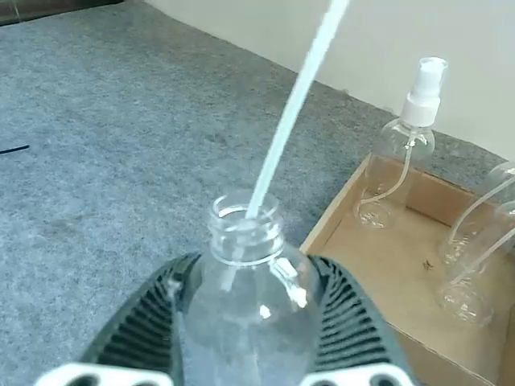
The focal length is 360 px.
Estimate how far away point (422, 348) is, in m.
0.20
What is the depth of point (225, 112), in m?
0.43
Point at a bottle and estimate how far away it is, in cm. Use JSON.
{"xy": [403, 148], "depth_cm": 26.7}
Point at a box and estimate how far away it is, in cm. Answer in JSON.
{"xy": [396, 263], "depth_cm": 29.2}
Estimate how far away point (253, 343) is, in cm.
10.1
